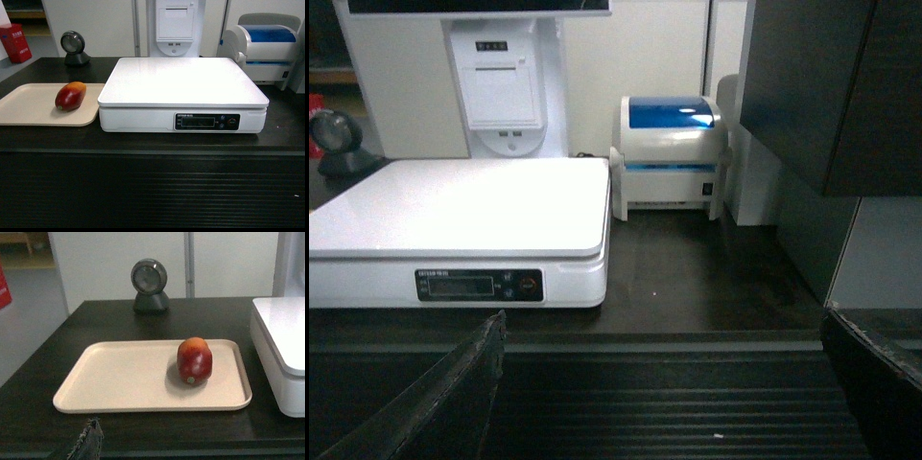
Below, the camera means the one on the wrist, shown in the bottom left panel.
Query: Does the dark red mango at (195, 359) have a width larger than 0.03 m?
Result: Yes
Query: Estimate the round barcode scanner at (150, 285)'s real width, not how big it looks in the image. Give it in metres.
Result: 0.083
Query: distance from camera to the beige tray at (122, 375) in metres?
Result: 0.542
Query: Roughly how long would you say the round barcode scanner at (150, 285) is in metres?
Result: 0.135
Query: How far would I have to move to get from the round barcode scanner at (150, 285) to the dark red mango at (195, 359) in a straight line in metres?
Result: 0.377
